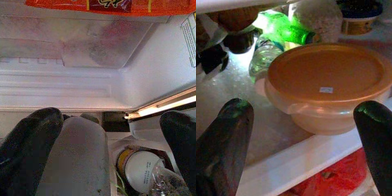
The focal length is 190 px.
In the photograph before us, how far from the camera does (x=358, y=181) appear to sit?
295 mm

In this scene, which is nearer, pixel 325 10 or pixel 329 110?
pixel 329 110

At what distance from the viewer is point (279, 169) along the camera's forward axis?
160mm

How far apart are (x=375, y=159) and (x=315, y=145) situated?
9.9 centimetres

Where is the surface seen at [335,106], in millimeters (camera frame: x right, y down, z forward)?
(35, 7, 155)

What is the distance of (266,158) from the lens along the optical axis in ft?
0.549

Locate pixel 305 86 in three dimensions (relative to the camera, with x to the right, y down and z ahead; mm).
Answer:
(11, -11, 177)

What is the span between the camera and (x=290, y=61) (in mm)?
220

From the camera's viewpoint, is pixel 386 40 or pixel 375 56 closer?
pixel 375 56

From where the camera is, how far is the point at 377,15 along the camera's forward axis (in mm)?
391

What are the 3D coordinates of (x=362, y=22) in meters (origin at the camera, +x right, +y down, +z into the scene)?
(0.142, -0.156, 0.384)

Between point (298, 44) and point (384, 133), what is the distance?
0.269m

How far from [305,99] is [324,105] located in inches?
0.65

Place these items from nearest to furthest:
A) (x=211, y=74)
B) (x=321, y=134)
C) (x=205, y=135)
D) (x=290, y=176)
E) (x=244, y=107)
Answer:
1. (x=205, y=135)
2. (x=244, y=107)
3. (x=290, y=176)
4. (x=321, y=134)
5. (x=211, y=74)

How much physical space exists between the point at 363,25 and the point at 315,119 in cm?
30.6

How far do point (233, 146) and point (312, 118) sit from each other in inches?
4.15

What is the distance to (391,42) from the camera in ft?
1.167

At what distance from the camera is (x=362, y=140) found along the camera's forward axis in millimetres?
92

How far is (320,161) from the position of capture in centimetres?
16.7

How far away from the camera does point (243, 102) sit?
0.307ft

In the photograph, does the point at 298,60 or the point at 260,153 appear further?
the point at 298,60

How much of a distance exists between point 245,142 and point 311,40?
259 mm

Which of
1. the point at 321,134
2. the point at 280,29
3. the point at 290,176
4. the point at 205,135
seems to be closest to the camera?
the point at 205,135
